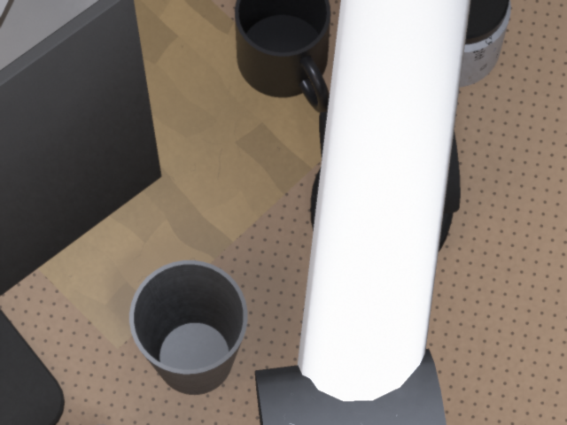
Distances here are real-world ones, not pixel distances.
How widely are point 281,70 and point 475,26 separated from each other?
0.497 ft

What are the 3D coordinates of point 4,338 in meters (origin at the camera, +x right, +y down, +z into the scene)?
(-0.210, 0.095, 1.492)

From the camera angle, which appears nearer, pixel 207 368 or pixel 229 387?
pixel 207 368

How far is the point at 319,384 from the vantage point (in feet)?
3.25

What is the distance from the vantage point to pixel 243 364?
4.910 feet

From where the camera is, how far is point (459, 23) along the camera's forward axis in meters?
0.97

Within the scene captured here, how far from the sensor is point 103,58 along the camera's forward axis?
1207 mm

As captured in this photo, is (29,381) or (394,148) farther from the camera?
(29,381)

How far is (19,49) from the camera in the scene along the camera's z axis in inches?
61.69

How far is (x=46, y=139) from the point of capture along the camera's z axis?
49.14 inches

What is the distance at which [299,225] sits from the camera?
5.028ft

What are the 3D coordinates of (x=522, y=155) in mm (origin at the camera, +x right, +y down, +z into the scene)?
(187, -45, 1552)

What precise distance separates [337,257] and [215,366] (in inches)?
16.25

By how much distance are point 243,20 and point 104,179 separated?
231 millimetres

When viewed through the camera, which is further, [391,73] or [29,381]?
[29,381]

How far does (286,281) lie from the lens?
1.52 m

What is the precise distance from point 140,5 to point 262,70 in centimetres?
13.3
